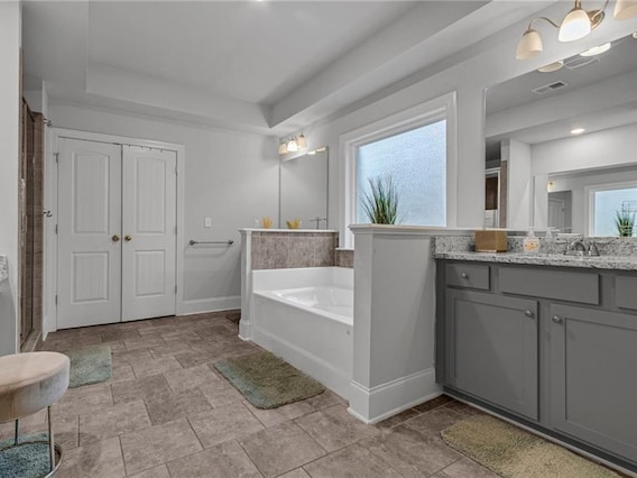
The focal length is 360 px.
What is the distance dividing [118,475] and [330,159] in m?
3.43

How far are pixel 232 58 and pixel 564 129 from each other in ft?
9.14

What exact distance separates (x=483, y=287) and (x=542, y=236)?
0.64 metres

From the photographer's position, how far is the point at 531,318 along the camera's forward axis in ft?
5.88

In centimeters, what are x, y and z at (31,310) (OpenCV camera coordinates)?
(-244, 61, 294)

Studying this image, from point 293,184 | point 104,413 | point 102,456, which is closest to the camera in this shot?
point 102,456

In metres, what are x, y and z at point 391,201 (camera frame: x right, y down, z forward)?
(0.71, -0.37, 3.52)

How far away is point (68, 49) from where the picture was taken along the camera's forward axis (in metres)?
2.60

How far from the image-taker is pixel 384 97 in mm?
3386

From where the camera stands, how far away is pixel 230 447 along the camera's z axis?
1651 mm

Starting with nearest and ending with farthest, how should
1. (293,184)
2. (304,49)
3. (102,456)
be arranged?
(102,456)
(304,49)
(293,184)

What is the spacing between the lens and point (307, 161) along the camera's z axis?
4.53 m

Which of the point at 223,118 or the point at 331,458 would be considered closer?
the point at 331,458

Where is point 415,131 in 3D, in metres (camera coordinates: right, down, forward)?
(0.87, -0.97, 3.26)

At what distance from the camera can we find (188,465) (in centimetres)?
151

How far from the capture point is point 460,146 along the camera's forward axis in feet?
9.03

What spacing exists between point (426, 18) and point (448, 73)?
446 mm

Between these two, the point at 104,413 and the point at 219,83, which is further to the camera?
the point at 219,83

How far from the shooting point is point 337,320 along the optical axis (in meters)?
2.27

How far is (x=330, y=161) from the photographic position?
13.6 ft

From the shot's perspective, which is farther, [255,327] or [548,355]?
[255,327]

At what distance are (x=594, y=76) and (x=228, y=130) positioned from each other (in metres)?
3.78

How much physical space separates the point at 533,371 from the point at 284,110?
3636 mm
